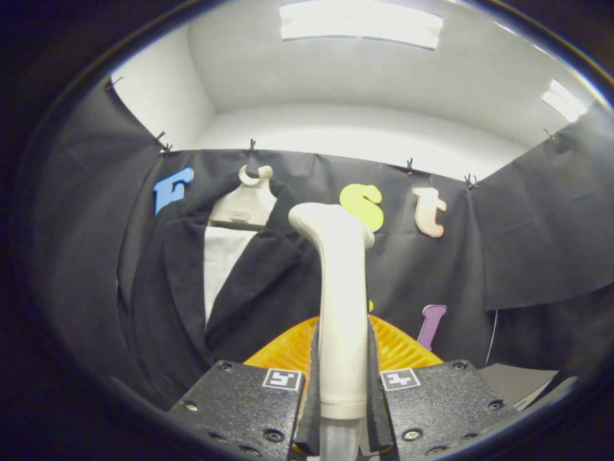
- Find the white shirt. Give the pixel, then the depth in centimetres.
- column 220, row 262, 28.1 cm
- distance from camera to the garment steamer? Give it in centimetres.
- 12.1 cm.
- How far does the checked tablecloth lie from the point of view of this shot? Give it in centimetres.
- Not in frame.
